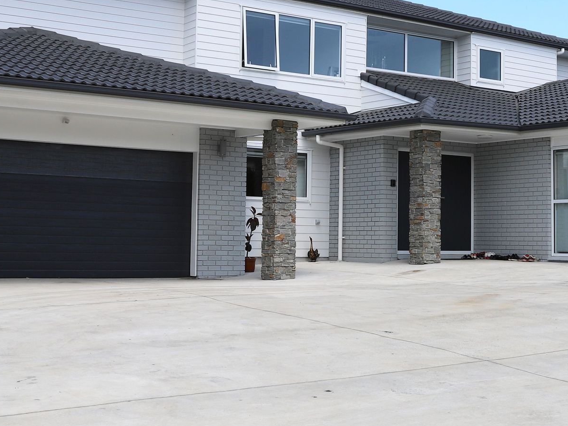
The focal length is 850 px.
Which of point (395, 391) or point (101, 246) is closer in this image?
point (395, 391)

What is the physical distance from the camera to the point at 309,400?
5.87 meters

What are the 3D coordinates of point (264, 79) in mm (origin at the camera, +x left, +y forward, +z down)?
(430, 19255, -3058)

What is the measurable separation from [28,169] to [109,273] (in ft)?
7.47

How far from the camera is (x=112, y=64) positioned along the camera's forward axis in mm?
14430

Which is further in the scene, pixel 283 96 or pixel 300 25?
pixel 300 25

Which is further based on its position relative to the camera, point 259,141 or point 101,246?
point 259,141

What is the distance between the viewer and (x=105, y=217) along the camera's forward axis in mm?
15102

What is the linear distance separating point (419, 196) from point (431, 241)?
1.00 meters

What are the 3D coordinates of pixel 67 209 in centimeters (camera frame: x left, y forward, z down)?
(367, 1480, -8)

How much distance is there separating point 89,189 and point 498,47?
1297cm

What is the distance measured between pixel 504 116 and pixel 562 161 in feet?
5.40

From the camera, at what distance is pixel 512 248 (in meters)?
19.7

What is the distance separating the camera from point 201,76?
1511 centimetres

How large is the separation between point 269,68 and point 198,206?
16.4 ft

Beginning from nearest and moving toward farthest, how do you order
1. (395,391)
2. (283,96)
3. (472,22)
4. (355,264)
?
(395,391)
(283,96)
(355,264)
(472,22)

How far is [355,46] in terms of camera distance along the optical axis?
20.6 meters

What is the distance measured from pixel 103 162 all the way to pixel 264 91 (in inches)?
120

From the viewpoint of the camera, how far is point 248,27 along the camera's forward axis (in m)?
19.1

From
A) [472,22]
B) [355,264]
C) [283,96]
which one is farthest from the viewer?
[472,22]

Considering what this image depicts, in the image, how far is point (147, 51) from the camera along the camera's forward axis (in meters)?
18.6

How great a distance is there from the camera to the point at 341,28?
66.7 feet

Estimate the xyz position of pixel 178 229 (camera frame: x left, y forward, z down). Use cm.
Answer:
(191, 1570, 30)
